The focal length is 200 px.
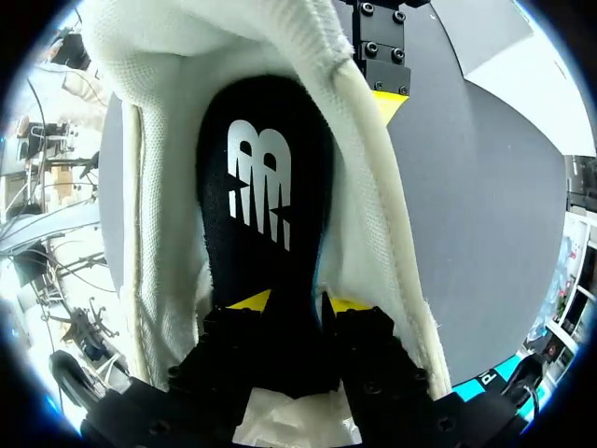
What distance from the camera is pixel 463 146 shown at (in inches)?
3.99

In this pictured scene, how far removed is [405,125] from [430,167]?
3.3 centimetres

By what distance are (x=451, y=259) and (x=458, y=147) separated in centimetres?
8.5

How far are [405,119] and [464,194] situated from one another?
0.230 ft

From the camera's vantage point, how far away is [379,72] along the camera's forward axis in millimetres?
56

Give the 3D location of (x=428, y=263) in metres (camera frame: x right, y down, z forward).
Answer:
(0.093, 0.031, 0.119)

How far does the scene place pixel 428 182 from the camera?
0.110 m

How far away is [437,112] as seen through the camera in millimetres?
100

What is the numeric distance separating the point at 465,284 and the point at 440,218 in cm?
6.9

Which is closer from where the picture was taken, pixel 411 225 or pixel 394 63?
pixel 394 63

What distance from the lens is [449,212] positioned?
0.111m

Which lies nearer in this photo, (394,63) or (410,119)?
(394,63)

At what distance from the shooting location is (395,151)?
110 mm

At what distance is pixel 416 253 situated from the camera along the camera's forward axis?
119mm

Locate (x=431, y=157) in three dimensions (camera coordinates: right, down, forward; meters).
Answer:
(0.088, -0.042, 0.107)

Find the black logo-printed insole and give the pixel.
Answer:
(260,187)

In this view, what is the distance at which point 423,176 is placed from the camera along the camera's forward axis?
0.110m
